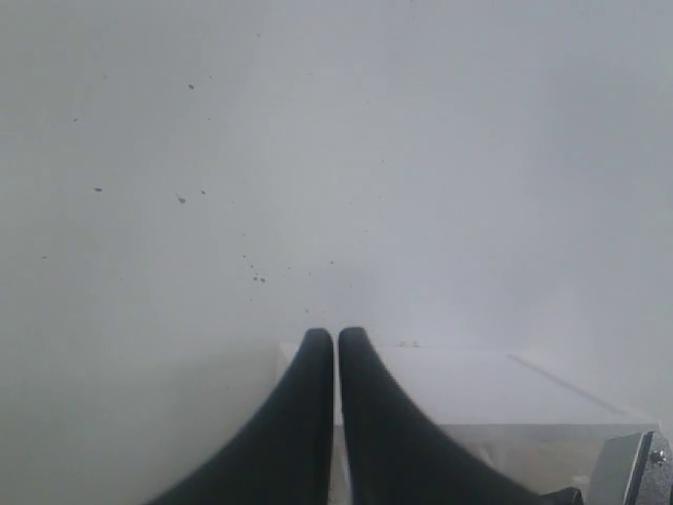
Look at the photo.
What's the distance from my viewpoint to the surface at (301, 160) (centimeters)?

The surface at (301, 160) sits about 61 cm away.

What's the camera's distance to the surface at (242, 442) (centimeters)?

That's 7 cm.

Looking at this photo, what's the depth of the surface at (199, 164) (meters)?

It's about 0.59 m away.

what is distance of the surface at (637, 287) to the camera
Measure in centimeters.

It's roughly 71 cm from the lens.

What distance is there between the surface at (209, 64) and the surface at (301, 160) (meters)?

Best guess: 0.15 m.

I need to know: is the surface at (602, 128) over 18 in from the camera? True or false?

True.

